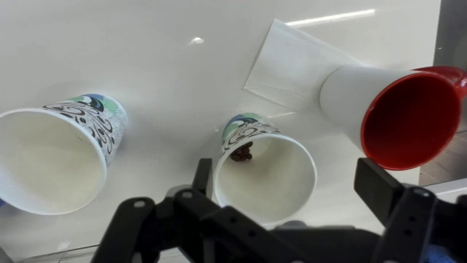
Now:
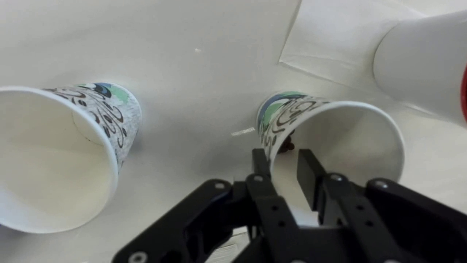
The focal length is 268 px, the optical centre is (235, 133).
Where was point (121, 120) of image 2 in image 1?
[110, 131]
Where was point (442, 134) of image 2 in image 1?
hidden
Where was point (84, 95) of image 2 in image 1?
[83, 112]
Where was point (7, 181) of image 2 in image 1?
[19, 172]
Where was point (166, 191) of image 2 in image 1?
[144, 185]
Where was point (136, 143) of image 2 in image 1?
[121, 144]
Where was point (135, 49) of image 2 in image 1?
[126, 69]
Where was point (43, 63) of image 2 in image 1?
[48, 73]
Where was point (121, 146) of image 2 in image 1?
[109, 152]
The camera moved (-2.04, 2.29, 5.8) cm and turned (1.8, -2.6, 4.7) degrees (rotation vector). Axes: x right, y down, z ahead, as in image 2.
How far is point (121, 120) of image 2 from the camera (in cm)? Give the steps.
Match in image 1: (110, 131)
Lens distortion: small
Corrected for the turn = (110, 131) rotated by (-1.8, 2.6, -4.7) degrees = (125, 149)
Parallax in y = 149 − 120 = 29 px
Pixels from centre = 149 − 133 = 16 px
Depth = (focal length × move down − pixels from centre × move ahead) / parallax = (268 × 2.29 − 16 × 5.8) / 29 = (613.72 − 92.8) / 29 = 520.92 / 29 = 18.0 cm
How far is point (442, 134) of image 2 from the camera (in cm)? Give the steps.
Match in image 1: hidden, so can't triangulate
Estimated depth ≈ 28.4 cm
